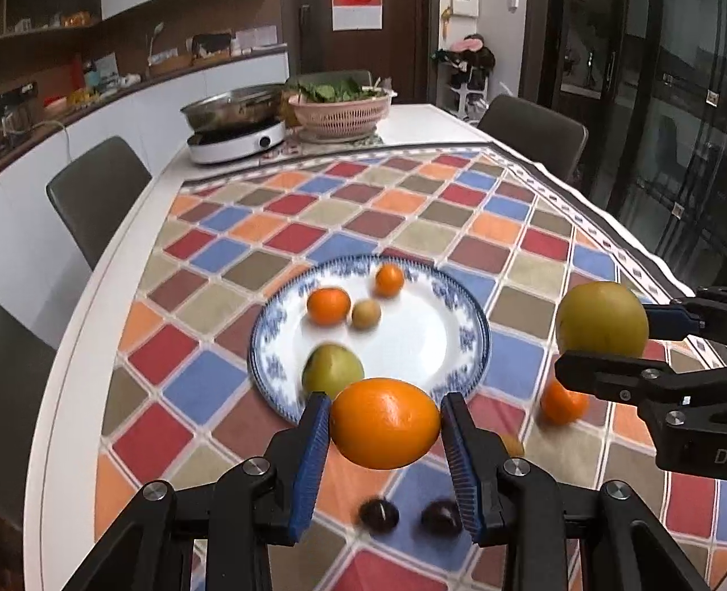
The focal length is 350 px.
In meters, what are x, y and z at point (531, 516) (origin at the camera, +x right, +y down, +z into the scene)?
(0.033, 0.045, 0.054)

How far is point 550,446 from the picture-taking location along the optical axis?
22.7 centimetres

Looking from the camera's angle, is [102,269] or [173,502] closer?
[173,502]

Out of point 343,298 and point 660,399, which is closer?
point 660,399

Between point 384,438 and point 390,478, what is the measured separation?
15.6cm

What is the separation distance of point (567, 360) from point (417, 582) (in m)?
0.167

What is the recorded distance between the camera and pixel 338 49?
1895 mm

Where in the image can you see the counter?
(77, 382)

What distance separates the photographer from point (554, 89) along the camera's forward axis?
150.5 cm

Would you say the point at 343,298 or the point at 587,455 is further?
the point at 343,298

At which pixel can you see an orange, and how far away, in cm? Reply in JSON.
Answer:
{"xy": [384, 422], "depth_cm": 9.7}

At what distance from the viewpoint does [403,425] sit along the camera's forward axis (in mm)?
98

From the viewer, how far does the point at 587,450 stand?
0.218m

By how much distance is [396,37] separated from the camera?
6.235 feet

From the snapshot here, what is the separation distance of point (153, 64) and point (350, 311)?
2103mm

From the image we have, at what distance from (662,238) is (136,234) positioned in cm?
170.7

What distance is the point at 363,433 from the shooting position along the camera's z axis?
3.78 inches

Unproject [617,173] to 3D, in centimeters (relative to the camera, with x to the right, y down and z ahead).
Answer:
(111.5, -56.5, 118.9)

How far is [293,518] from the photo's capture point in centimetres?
6.3
